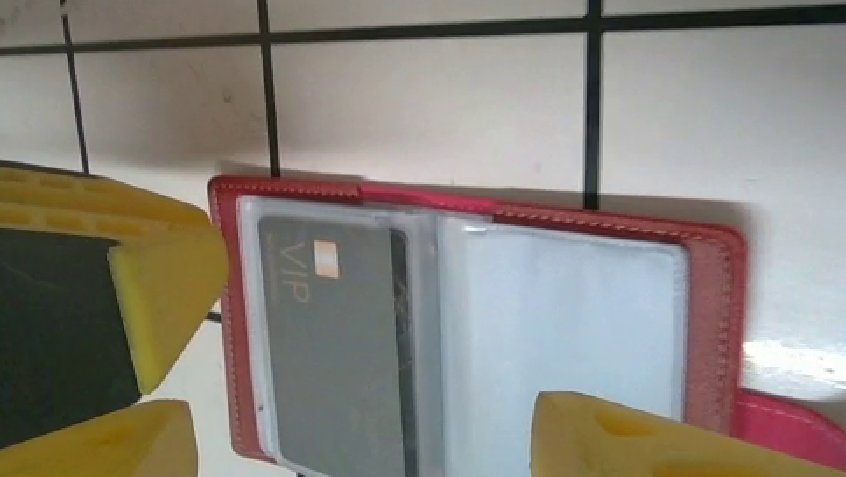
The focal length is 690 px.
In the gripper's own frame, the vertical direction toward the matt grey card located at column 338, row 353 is down.
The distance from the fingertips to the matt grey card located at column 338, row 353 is 5 in.
